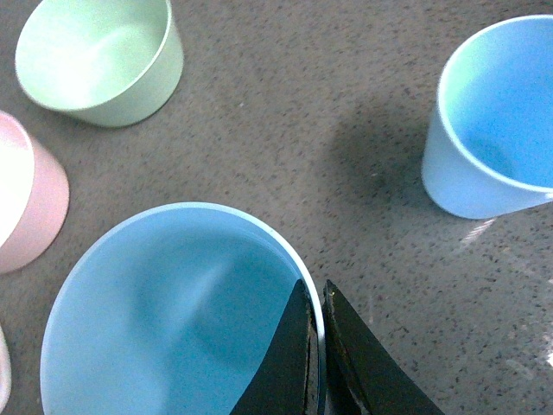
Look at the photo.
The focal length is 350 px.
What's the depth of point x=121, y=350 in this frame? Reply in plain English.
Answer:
Maybe 12.1 cm.
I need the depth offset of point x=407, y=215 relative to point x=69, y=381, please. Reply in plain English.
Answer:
Estimated 11.0 cm.
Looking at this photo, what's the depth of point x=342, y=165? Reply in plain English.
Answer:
It's 22.4 cm away.
